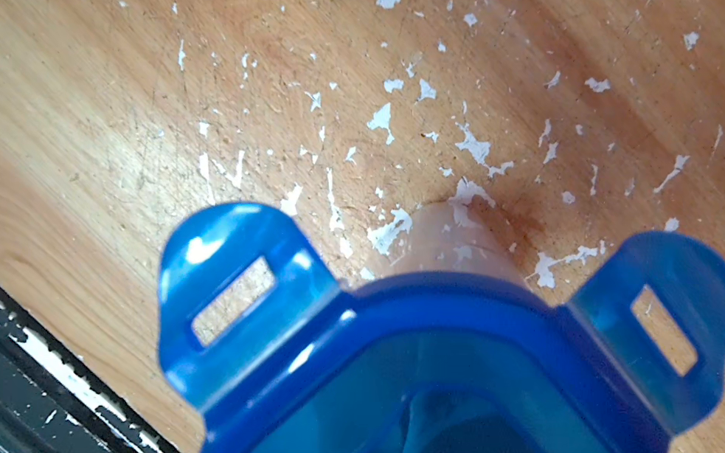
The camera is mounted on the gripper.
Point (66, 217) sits 260mm from the camera.
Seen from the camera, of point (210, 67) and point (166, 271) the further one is point (210, 67).
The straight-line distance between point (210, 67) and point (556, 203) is 170mm.
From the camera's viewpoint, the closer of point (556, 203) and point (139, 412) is point (556, 203).
